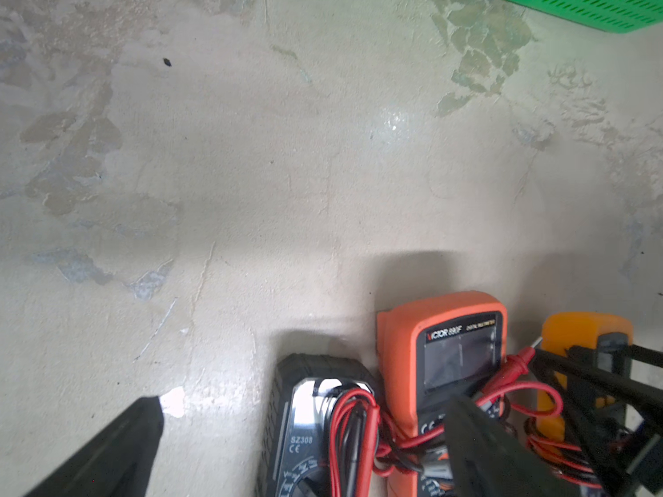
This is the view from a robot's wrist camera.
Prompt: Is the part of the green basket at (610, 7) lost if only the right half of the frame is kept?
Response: no

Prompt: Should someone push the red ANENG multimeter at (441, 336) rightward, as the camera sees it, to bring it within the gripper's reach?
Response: no

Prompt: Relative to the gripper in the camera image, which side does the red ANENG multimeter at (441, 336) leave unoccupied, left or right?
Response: left

